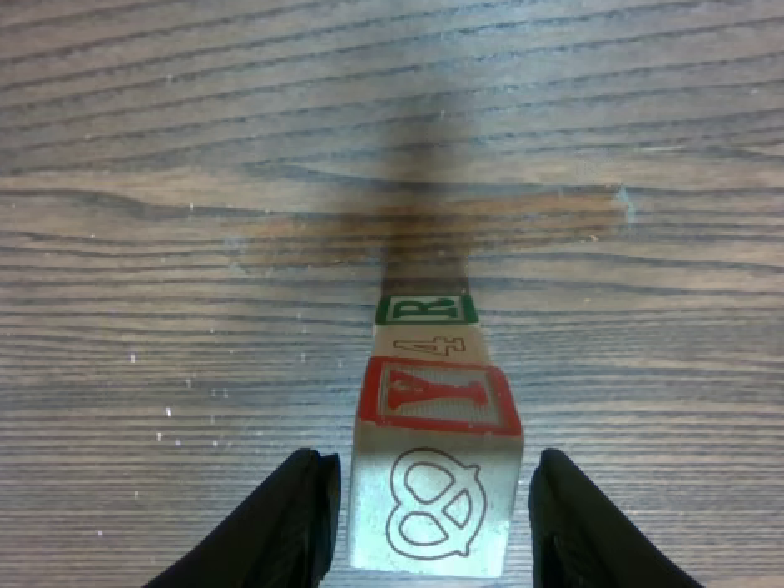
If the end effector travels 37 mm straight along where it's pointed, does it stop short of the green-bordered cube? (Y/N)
Y
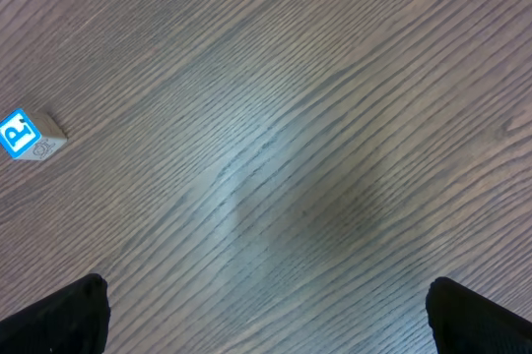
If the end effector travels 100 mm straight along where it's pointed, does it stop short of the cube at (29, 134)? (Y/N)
Y
